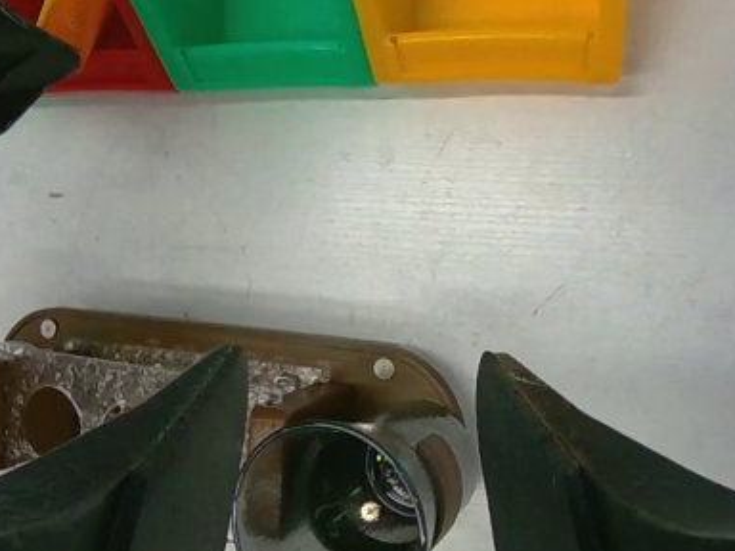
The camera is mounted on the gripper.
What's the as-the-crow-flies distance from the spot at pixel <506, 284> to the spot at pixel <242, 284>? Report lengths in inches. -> The vector from the spot at pixel <506, 284> to the spot at pixel <242, 284> has a length of 6.2 inches.
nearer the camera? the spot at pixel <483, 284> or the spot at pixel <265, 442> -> Comparing how far the spot at pixel <483, 284> and the spot at pixel <265, 442> are from the camera, the nearer is the spot at pixel <265, 442>.
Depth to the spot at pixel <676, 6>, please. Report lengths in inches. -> From the lens, the spot at pixel <676, 6> is about 14.3 inches away.
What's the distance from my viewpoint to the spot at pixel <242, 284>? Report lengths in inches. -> The spot at pixel <242, 284> appears at a camera distance of 17.8 inches.
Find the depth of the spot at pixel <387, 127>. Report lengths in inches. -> From the viewpoint of this photo, the spot at pixel <387, 127> is 16.5 inches away.
